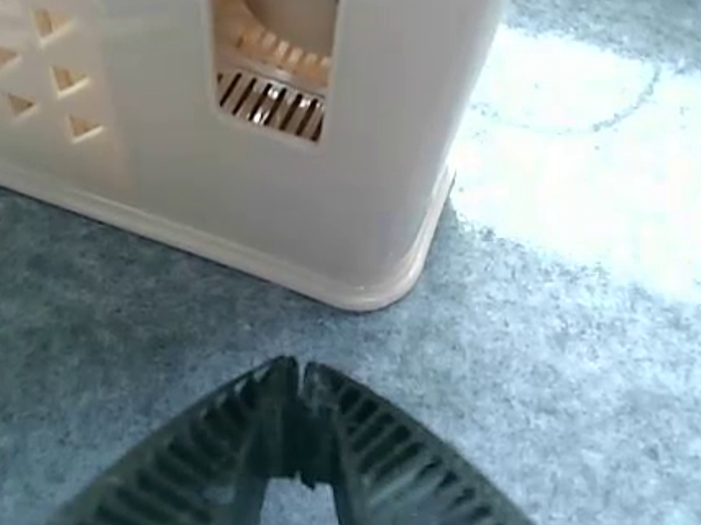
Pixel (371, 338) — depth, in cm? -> 18.5 cm.
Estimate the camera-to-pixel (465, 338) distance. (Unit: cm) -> 18.8 cm.
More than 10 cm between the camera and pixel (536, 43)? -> Yes.
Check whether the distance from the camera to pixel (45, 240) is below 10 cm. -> No.
